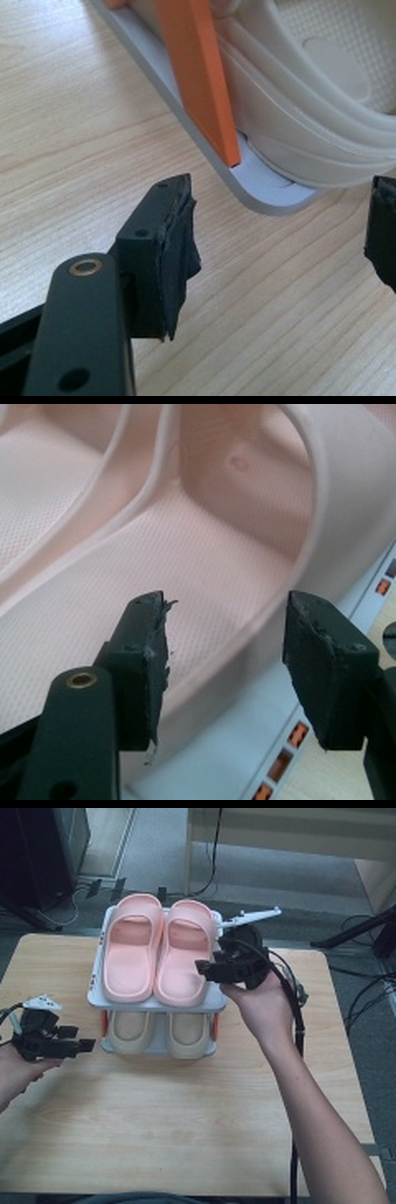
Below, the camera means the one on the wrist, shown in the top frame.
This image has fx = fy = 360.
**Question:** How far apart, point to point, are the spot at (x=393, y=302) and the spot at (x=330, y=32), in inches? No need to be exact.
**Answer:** Looks like 5 inches.

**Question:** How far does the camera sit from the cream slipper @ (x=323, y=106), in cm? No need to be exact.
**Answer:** That's 13 centimetres.

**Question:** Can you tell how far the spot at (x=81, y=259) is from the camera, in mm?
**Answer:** The depth is 75 millimetres.

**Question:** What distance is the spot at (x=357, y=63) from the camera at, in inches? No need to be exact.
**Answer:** Approximately 6 inches.

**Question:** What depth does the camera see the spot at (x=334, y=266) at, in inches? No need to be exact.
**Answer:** Approximately 6 inches.

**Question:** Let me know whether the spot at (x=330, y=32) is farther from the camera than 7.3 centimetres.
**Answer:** yes

